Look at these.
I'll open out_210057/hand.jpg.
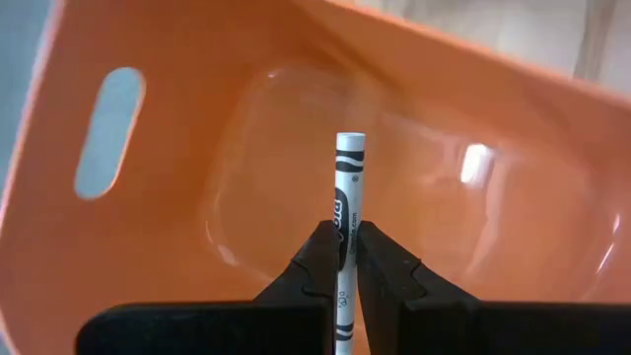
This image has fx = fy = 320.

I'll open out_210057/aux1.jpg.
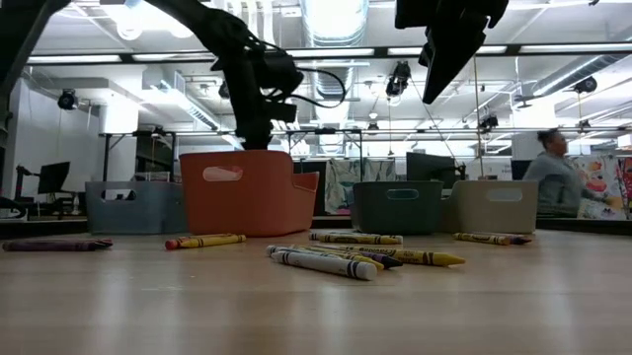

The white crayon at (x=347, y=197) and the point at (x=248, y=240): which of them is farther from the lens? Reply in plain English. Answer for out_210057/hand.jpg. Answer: Given the white crayon at (x=347, y=197) and the point at (x=248, y=240), the farther one from the lens is the point at (x=248, y=240).
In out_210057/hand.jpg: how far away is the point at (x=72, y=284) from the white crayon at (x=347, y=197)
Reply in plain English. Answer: The point at (x=72, y=284) lies at a distance from the white crayon at (x=347, y=197) of about 13 centimeters.
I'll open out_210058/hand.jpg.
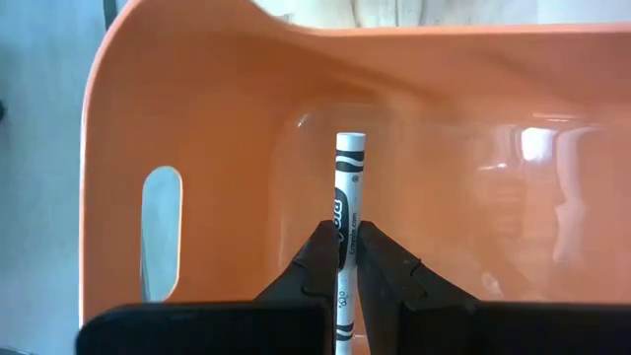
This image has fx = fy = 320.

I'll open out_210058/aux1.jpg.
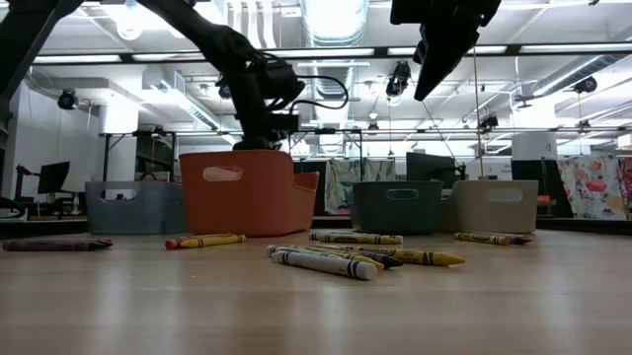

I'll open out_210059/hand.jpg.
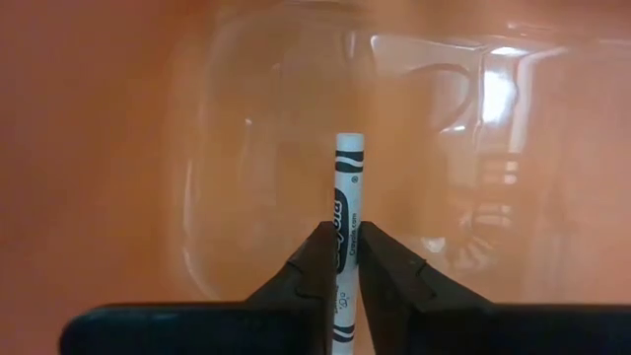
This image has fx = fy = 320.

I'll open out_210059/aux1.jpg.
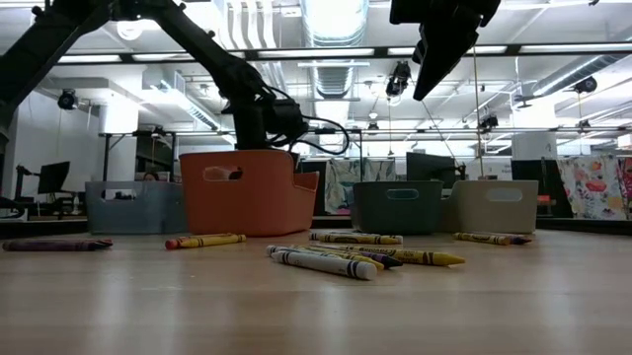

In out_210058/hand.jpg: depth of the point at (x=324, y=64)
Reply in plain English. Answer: The scene depth at the point at (x=324, y=64) is 15 centimeters.
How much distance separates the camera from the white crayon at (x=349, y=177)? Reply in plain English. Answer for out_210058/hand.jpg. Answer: The range from the camera to the white crayon at (x=349, y=177) is 10 centimeters.
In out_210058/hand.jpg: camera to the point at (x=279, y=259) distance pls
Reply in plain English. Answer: The camera is separated from the point at (x=279, y=259) by 21 centimeters.
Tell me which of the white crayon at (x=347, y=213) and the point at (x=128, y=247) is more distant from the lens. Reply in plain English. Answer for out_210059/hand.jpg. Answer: Between the point at (x=128, y=247) and the white crayon at (x=347, y=213), the one that lies farther from the camera is the point at (x=128, y=247).
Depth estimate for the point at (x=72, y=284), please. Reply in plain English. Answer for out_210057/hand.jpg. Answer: The range from the camera to the point at (x=72, y=284) is 14 centimeters.
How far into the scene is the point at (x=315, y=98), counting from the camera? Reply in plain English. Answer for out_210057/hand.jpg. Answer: The point at (x=315, y=98) is at a depth of 20 centimeters.
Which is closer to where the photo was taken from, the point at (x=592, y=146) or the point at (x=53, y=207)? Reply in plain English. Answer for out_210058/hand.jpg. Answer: Between the point at (x=53, y=207) and the point at (x=592, y=146), the nearer to the camera turns out to be the point at (x=592, y=146).
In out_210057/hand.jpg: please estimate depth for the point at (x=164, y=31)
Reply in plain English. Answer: Relative to the camera, the point at (x=164, y=31) sits at a depth of 14 centimeters.
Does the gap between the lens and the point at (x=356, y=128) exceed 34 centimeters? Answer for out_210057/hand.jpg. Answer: Nope.
